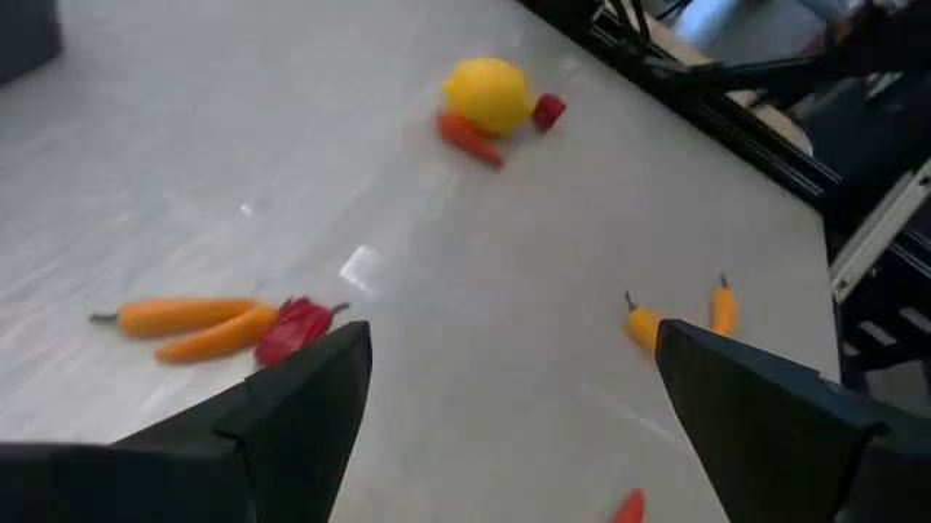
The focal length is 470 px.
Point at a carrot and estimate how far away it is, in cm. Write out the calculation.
Position in the image: (457, 131)
Edges: (437, 119), (496, 153)
Apparent span = √((496 − 437)² + (153 − 119)²) = 68 px
Real span ≈ 4.9 cm
Distance = focal length × real span ÷ apparent span = 470 × 4.9 ÷ 68 = 33.9 cm
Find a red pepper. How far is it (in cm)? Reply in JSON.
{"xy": [306, 318], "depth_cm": 21.6}
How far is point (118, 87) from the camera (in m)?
0.26
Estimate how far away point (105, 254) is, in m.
0.21
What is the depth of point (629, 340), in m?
0.31
